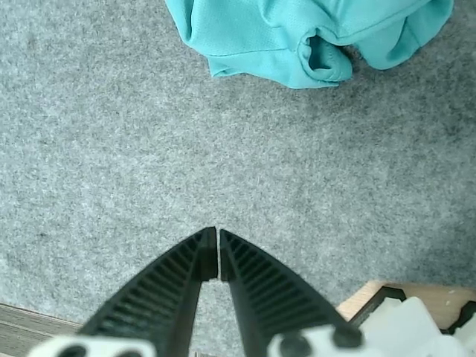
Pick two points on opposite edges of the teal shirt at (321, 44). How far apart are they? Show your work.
Physical size ≈ 13.8 cm
Opposite edges: (187, 44), (424, 44)
Size in pixels = 424 − 187 = 237 px
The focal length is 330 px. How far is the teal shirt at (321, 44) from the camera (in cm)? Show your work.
Distance = focal length × physical size ÷ size in pixels = 330 × 13.8 ÷ 237 = 19.2 cm
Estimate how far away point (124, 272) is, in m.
0.281
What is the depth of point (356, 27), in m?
0.184
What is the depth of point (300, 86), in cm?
20.4
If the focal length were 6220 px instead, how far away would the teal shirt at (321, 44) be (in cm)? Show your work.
Distance = focal length × physical size ÷ size in pixels = 6220 × 13.8 ÷ 237 = 362.2 cm
